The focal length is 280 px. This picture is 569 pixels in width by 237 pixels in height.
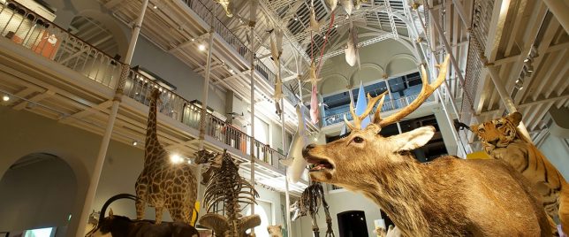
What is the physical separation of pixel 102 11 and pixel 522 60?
380 inches

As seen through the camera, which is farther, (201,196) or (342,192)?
(342,192)

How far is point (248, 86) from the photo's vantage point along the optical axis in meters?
12.1

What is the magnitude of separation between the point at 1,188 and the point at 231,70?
7.71 meters

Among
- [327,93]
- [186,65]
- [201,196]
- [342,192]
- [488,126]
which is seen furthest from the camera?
[327,93]

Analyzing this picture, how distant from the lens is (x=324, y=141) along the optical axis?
53.8 ft

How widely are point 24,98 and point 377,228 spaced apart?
7534 millimetres

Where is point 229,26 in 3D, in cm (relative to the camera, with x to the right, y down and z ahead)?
(-239, -396, 1208)

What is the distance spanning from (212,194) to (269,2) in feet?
39.2

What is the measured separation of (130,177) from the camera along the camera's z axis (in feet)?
24.4

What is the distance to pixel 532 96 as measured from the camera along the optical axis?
5801 millimetres

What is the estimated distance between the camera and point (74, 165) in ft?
21.7

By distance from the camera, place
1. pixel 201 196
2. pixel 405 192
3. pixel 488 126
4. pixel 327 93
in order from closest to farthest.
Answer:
pixel 405 192 < pixel 488 126 < pixel 201 196 < pixel 327 93

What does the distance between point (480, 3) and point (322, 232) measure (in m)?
11.5

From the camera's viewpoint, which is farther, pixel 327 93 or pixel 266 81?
pixel 327 93

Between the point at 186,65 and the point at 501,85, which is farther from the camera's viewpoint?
the point at 186,65

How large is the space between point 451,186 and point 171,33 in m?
9.75

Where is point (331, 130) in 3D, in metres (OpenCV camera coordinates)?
(2.83, 0.71, 16.72)

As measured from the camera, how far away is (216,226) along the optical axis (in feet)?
7.91

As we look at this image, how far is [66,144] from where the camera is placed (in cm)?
635

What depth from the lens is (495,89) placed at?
543 cm

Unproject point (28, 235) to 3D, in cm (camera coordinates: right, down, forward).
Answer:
(-623, 285, 680)

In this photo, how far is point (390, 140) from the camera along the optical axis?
1.01 m
